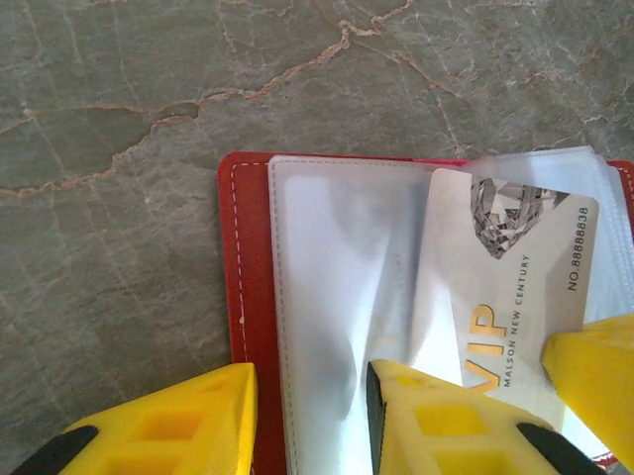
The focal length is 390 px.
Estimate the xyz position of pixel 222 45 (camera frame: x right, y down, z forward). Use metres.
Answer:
(-0.024, -0.052, 0.105)

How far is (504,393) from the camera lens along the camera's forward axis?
4.37 inches

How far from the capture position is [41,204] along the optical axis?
8.5cm

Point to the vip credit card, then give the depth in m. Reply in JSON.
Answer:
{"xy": [505, 287], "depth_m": 0.111}

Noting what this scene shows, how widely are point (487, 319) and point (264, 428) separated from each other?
68mm

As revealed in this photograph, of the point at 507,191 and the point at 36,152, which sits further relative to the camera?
the point at 507,191

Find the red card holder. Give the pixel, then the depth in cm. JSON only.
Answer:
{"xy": [243, 257], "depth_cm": 9.5}

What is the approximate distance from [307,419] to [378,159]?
0.229 ft

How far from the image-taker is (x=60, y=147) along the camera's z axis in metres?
0.088

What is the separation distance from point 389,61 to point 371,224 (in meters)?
0.058

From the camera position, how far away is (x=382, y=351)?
10.0cm

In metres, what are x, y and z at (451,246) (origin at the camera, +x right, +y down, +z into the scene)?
(0.039, 0.002, 0.108)

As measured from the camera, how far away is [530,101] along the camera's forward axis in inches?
5.70

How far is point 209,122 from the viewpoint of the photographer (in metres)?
0.101

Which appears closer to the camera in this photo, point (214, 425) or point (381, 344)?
point (214, 425)

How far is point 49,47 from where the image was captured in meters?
0.090

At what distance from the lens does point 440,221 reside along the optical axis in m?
0.108

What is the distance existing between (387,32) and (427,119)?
0.031m
